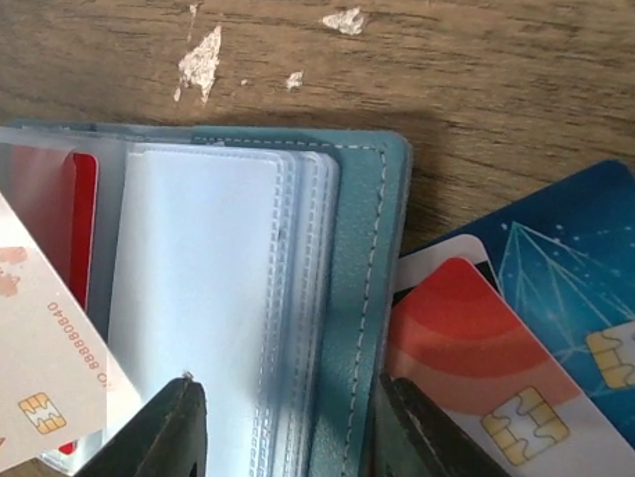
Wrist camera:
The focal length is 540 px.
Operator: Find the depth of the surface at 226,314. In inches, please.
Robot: 4.3 inches
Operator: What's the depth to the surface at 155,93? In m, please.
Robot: 0.144 metres
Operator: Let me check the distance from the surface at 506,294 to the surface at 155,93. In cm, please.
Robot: 10.4 centimetres
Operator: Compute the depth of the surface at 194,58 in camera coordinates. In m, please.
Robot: 0.135 metres
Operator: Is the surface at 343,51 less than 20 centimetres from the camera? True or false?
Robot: true
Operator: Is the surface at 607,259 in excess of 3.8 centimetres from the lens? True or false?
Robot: true
